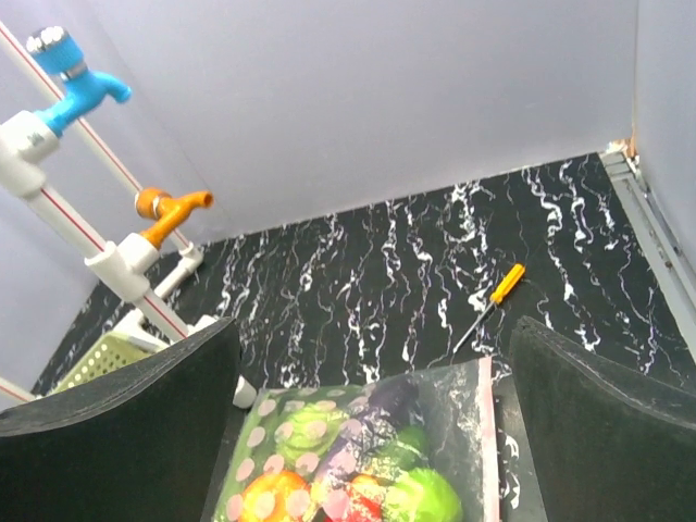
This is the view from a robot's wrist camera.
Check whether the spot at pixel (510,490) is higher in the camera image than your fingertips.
No.
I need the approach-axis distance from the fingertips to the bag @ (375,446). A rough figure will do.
The bag @ (375,446): 9 centimeters.
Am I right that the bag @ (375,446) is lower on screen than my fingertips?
Yes.
